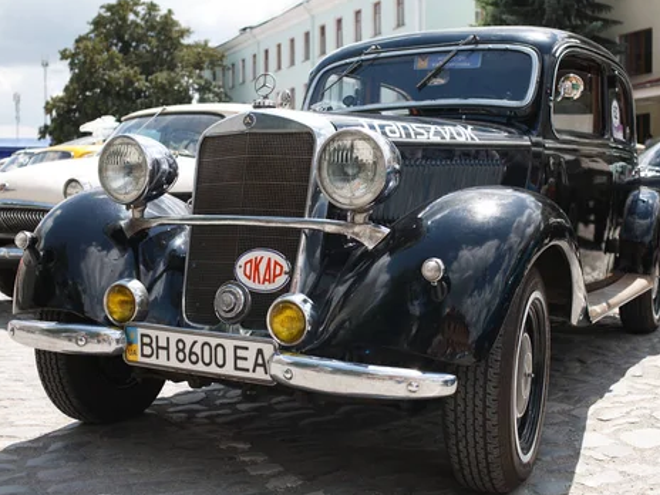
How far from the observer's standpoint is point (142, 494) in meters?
3.20

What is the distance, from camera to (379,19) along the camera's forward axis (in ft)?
113

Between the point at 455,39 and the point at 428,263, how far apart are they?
7.38 ft

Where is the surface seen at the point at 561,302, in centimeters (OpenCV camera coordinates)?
(100, 24, 381)

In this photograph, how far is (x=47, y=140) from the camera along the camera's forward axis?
4431 centimetres

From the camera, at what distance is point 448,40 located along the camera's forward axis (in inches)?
190

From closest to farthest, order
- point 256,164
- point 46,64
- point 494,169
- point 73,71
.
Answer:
point 256,164 → point 494,169 → point 73,71 → point 46,64

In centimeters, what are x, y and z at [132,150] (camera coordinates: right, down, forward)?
(-82, -40, 365)

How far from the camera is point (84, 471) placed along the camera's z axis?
3444 mm

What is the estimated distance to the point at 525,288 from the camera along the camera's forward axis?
3173 millimetres

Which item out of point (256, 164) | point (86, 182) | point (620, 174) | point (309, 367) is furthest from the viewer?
point (86, 182)

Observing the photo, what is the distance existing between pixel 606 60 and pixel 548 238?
9.01ft

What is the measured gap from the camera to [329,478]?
11.0 feet

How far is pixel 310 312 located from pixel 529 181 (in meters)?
1.76

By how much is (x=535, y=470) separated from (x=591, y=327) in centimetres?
318

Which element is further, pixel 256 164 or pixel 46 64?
pixel 46 64

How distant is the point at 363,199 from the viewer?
10.0 feet

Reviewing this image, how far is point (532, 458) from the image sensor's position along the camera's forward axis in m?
3.31

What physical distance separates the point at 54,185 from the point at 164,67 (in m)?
37.3

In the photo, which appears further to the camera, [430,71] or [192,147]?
[192,147]

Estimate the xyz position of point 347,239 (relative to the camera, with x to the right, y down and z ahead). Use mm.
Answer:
(65, -29, 3238)

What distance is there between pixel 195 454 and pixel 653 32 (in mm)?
23678

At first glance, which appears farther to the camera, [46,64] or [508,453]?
[46,64]
